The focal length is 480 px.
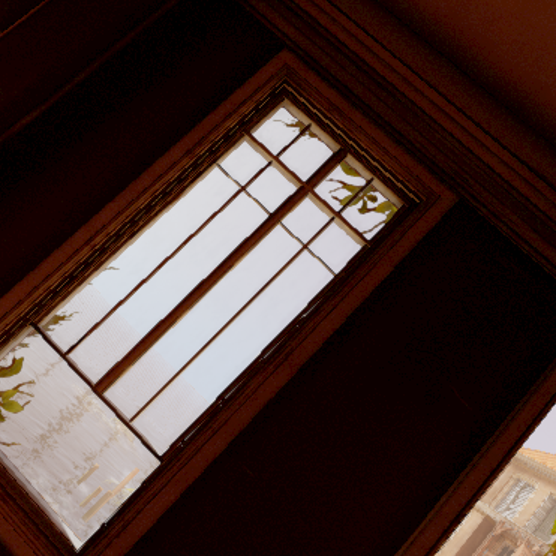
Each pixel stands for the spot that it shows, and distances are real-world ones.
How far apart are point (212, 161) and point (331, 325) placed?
3.81 ft

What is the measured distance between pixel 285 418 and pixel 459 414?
881 millimetres

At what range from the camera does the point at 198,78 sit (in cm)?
277

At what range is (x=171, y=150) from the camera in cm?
259

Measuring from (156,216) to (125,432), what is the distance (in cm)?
7626

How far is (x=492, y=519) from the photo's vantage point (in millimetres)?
29285

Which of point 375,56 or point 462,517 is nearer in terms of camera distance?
point 462,517

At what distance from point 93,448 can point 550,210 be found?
61074mm

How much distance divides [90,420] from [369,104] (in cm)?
7088

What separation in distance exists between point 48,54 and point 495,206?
2.52 meters

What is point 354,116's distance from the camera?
2.80m

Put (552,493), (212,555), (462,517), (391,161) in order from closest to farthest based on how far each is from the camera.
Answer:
1. (212,555)
2. (462,517)
3. (391,161)
4. (552,493)

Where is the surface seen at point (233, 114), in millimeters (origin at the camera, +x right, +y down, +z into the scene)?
(-266, -905, 2682)

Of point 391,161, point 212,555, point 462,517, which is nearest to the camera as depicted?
point 212,555

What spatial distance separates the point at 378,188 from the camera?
9.61ft

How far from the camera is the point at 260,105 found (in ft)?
9.16

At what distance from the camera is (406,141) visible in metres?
2.82

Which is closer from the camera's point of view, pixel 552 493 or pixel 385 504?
pixel 385 504

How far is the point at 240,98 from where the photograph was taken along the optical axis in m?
2.73

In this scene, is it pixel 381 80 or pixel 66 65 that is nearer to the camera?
pixel 66 65

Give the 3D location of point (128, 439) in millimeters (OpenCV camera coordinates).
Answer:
(-23097, 24726, 70188)

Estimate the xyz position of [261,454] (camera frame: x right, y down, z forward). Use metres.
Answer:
(-0.09, 0.87, 2.32)

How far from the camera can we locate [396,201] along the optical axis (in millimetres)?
2901
